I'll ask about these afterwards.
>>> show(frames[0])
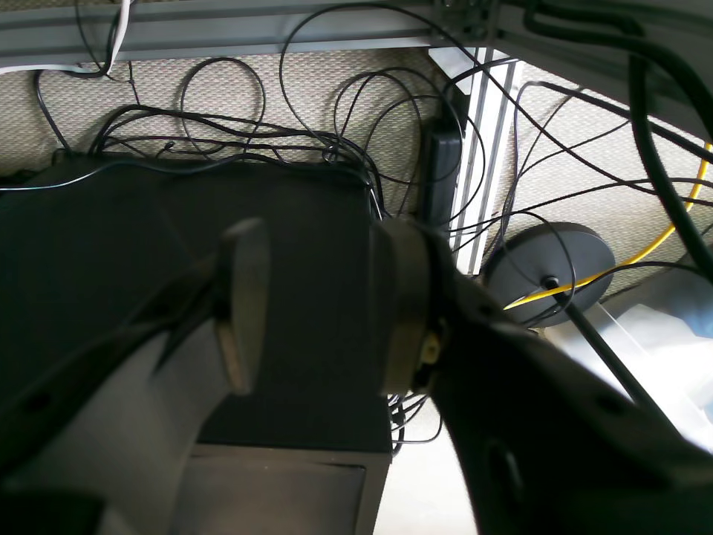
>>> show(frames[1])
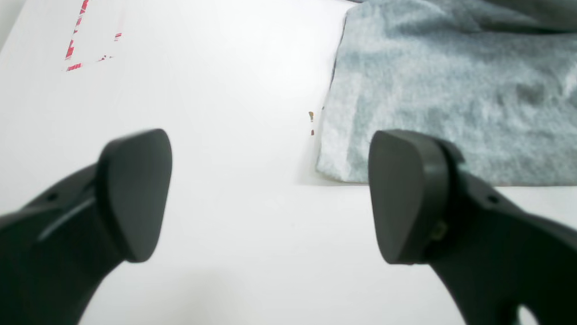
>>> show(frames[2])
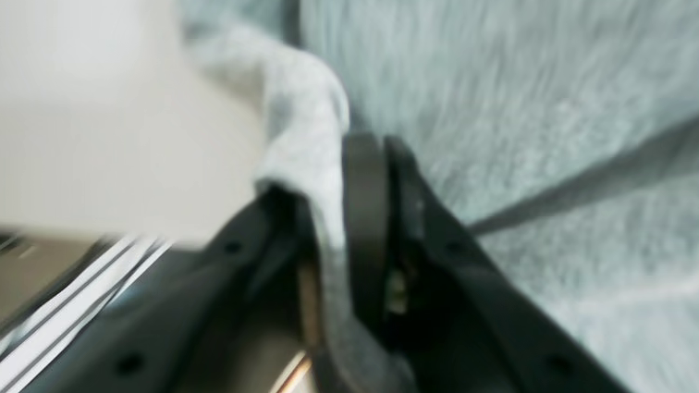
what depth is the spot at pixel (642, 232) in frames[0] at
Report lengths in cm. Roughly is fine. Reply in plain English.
Depth: 71 cm.
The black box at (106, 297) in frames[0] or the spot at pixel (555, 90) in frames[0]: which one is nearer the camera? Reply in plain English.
The black box at (106, 297) in frames[0] is the nearer one.
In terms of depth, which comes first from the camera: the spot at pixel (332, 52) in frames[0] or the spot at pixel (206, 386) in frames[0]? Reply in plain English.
That's the spot at pixel (206, 386) in frames[0].
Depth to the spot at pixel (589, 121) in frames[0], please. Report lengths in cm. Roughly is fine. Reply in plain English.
Close to 61 cm.
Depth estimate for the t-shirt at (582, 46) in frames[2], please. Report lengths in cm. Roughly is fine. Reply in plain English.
The t-shirt at (582, 46) in frames[2] sits about 12 cm away.
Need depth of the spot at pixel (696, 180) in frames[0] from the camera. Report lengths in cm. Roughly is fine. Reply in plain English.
65 cm or so.
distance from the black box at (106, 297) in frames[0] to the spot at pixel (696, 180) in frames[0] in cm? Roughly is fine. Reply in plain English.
approx 81 cm
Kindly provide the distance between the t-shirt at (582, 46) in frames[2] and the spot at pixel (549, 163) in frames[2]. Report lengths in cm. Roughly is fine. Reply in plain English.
~3 cm
